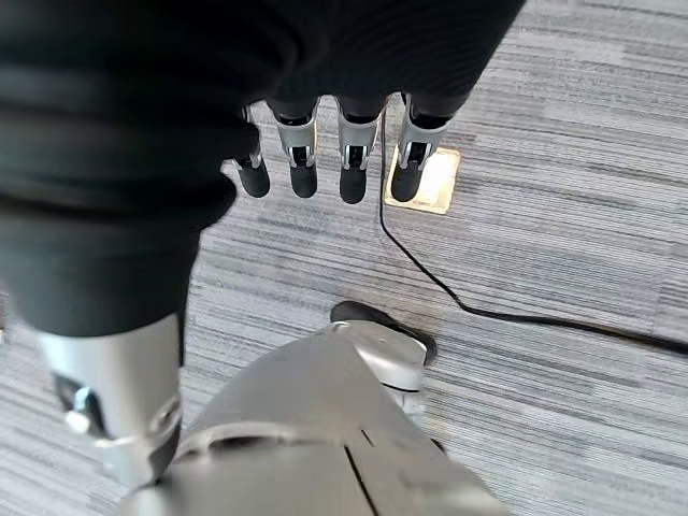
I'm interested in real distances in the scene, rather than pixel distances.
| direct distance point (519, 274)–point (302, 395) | 48.1 cm |
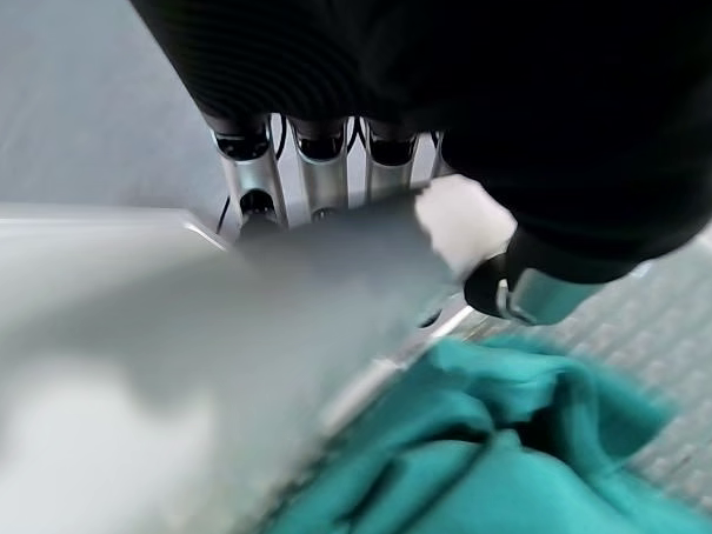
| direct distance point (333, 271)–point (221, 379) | 5.1 cm |
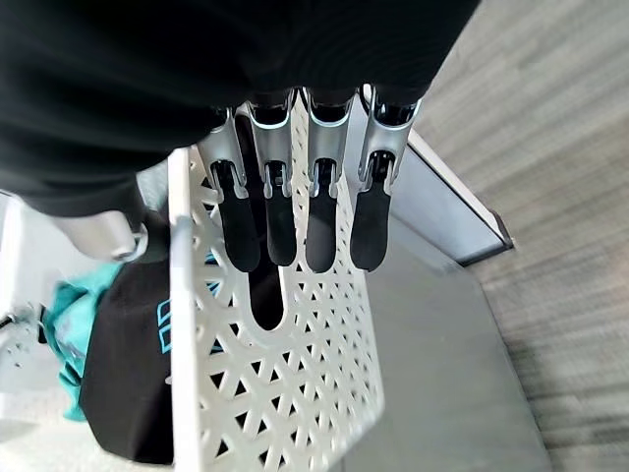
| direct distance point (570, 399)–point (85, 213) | 98.1 cm |
